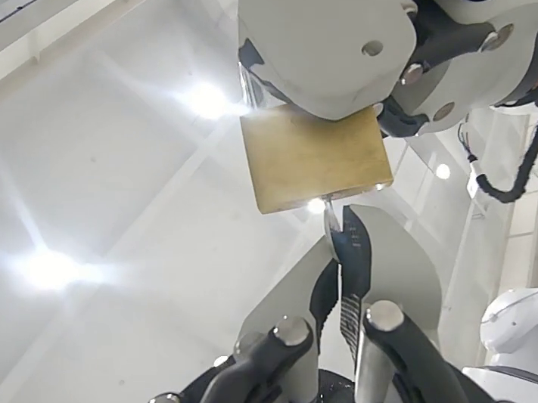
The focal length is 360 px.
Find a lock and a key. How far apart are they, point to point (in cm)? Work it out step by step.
Lock: pixel (315, 166), depth ~ 13.3 cm
Key: pixel (334, 226), depth ~ 13.9 cm
Difference in the image plane ~ 2.3 cm
Depth difference = 13.9 - 13.3 = 0.6 cm
Straight-line distance = sqrt(difference in the image plane**2 + depth difference**2) = sqrt(2.3**2 + 0.6**2) = 2.4 cm
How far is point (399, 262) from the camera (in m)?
0.114
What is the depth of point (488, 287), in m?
5.241
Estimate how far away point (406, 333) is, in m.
0.095
